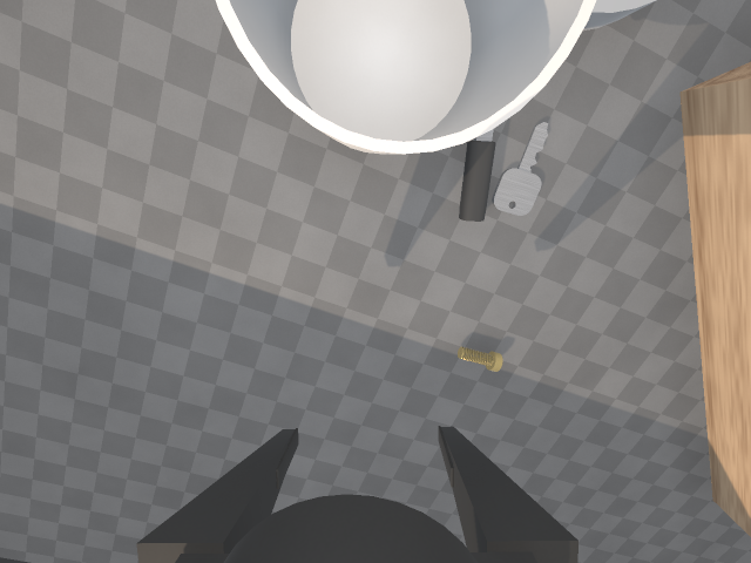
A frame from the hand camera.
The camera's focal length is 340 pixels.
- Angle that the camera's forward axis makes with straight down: 21 deg
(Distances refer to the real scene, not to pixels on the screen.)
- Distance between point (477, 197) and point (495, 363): 10.5 cm
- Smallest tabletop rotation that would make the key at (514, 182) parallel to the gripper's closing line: 72 deg
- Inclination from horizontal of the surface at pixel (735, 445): 90 deg
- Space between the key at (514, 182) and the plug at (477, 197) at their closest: 0.6 cm
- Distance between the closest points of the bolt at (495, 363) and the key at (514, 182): 8.7 cm
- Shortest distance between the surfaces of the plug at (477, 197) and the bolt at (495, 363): 8.2 cm
